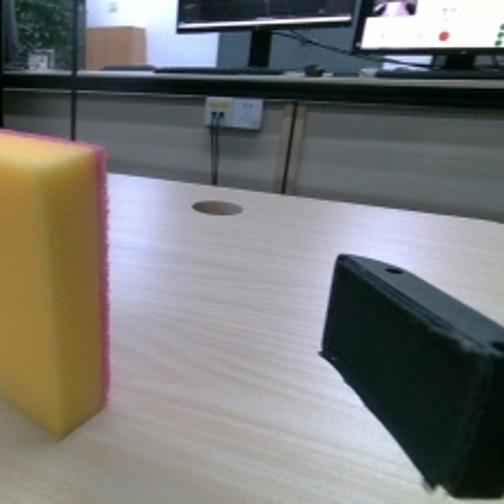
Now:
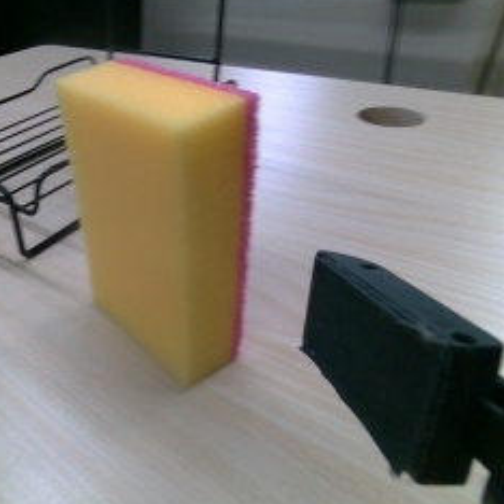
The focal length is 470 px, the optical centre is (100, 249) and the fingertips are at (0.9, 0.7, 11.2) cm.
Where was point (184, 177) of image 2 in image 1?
[46, 212]
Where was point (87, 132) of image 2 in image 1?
out of view
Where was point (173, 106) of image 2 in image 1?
[33, 153]
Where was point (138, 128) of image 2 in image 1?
[3, 171]
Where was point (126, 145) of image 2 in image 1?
out of view
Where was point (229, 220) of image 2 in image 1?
[89, 258]
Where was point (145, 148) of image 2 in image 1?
[10, 189]
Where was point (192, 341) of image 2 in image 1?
[63, 383]
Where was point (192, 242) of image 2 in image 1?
[57, 275]
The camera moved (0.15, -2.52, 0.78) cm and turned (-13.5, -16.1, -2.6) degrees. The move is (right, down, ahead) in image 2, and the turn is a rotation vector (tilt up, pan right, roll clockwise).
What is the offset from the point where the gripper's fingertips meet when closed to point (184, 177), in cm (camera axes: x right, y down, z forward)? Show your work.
Match in image 1: (46, 212)
Lens distortion: small
With the camera's turn undone = (46, 212) rotated by (13.5, 16.1, 2.6) degrees = (185, 95)
Shift in y = 95 - 177 = -82 px
Pixels from centre = 95 - 249 = -154 px
Depth = (focal length * move down - pixels from centre * move ahead) / shift = (470 * (-2.52) - (-154) * 0.78) / (-82) = (-1184.4 - (-120.12)) / (-82) = -1064.28 / (-82) = 13.0 cm
Right of the camera = (x - centre x) * depth / focal length = (184 - 100) * 13.0 / 470 = 2.3 cm
Down from the camera = (y - centre y) * depth / focal length = (177 - 249) * 13.0 / 470 = -2.0 cm
Offset = (right, down, depth) - fingertips = (2.3, -2.0, 13.0) - (0.9, 0.7, 11.2) = (1.4, -2.7, 1.8) cm
Between the fingers? no
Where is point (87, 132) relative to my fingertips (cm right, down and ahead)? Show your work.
Match in image 1: out of view, so can't triangulate
Estimated depth ~ 16.6 cm
Right of the camera = (x - centre x) * depth / focal length = (87 - 100) * 16.6 / 470 = -0.5 cm
Down from the camera = (y - centre y) * depth / focal length = (132 - 249) * 16.6 / 470 = -4.1 cm
Offset = (right, down, depth) - fingertips = (-0.5, -4.1, 16.6) - (0.9, 0.7, 11.2) = (-1.4, -4.8, 5.4) cm
Between the fingers? no
